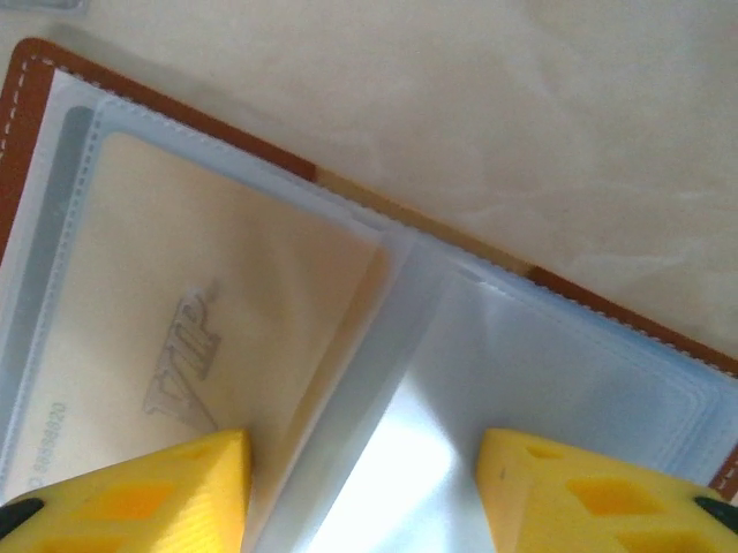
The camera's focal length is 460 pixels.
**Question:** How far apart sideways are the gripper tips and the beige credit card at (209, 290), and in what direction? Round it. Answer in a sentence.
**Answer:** Taken left-right from the claw, the beige credit card at (209, 290) is located 3 centimetres to the left.

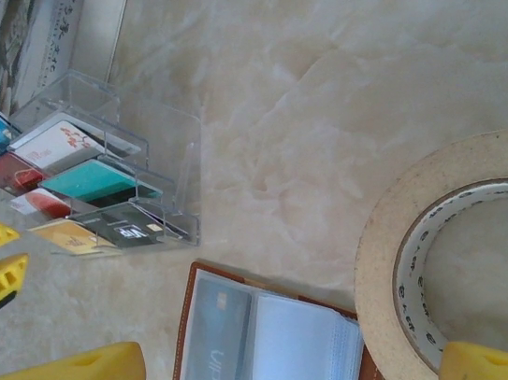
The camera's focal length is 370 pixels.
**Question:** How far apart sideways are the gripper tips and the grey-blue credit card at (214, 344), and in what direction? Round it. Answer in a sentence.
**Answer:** Taken left-right from the claw, the grey-blue credit card at (214, 344) is located 5 centimetres to the left.

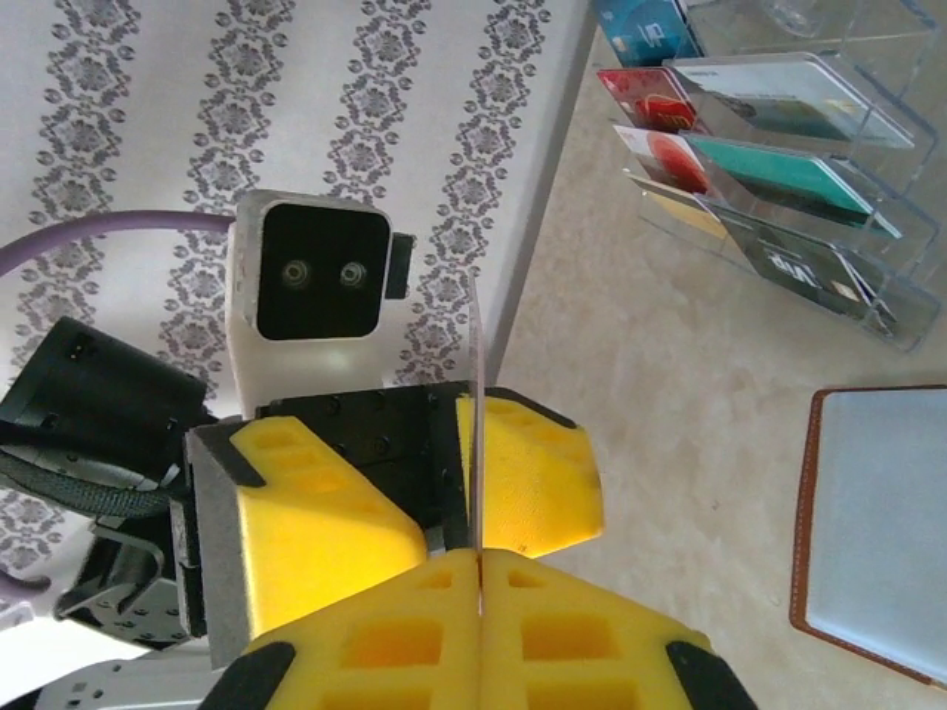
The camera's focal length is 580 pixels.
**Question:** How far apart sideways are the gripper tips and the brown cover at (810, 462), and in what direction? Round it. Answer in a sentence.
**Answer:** Taken left-right from the claw, the brown cover at (810, 462) is located 15 centimetres to the right.

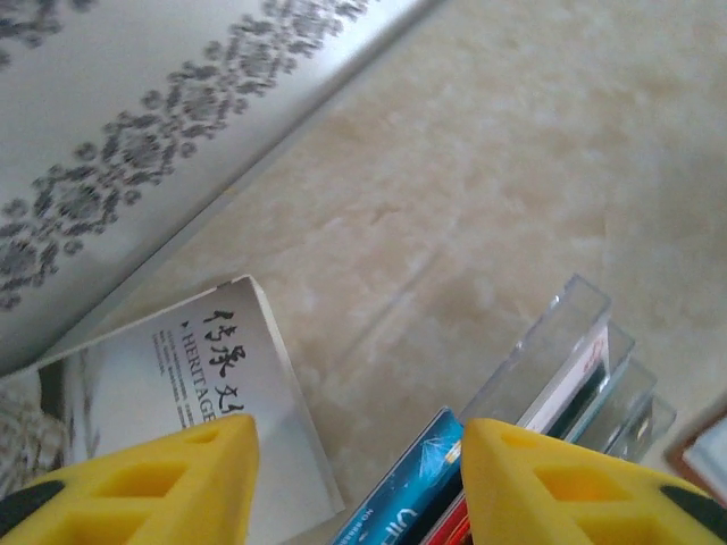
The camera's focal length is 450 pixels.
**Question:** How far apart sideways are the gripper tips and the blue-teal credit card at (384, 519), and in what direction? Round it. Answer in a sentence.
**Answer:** Taken left-right from the claw, the blue-teal credit card at (384, 519) is located 1 centimetre to the right.

